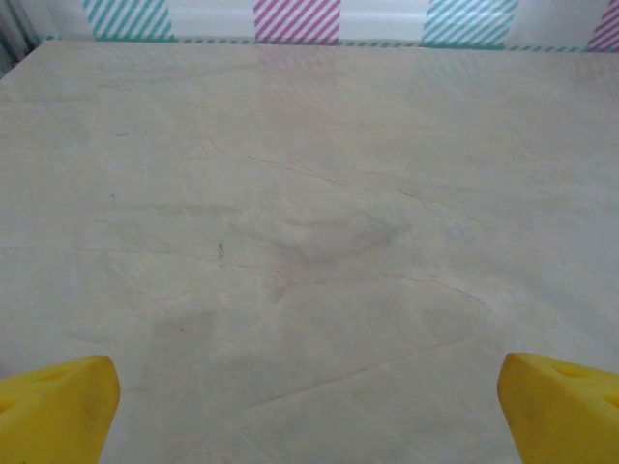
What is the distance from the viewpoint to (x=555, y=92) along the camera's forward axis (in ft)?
1.040

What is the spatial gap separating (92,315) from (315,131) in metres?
0.185

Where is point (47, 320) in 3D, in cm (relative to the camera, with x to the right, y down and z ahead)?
(-12.0, 4.1, 17.5)

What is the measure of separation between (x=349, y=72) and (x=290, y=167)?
0.464 feet

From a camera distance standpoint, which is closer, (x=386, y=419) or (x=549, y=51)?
(x=386, y=419)

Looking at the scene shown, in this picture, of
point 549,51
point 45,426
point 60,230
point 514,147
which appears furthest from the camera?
point 549,51

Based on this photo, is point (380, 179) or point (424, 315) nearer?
point (424, 315)

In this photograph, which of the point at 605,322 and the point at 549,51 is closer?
the point at 605,322

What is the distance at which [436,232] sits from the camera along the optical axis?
0.212 meters

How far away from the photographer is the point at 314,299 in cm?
18.4

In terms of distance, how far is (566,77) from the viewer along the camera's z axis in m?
0.334

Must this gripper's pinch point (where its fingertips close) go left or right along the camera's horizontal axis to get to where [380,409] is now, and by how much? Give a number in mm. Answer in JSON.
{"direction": "right", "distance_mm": 30}

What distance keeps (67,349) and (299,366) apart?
10.3 cm

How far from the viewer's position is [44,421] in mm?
69

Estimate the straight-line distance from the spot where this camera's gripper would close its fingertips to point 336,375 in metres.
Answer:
0.072

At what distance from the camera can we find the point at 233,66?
34.4cm

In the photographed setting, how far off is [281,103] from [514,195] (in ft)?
0.596

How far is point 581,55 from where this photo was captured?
1.195ft

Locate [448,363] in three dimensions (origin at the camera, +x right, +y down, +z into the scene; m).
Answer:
(0.062, 0.056, 0.163)

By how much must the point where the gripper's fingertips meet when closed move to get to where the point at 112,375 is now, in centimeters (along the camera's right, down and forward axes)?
(-4.8, 0.0, 0.0)

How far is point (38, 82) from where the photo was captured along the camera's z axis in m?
0.325

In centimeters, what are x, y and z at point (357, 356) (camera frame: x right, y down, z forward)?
(2.3, 5.4, 16.5)

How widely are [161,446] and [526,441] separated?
0.404 ft

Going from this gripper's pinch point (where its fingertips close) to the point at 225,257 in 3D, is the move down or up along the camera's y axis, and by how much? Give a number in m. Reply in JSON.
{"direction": "up", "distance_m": 0.022}

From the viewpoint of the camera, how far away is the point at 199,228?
214 millimetres

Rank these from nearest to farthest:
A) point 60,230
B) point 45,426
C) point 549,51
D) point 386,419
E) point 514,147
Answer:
point 45,426 < point 386,419 < point 60,230 < point 514,147 < point 549,51

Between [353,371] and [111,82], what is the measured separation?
0.312m
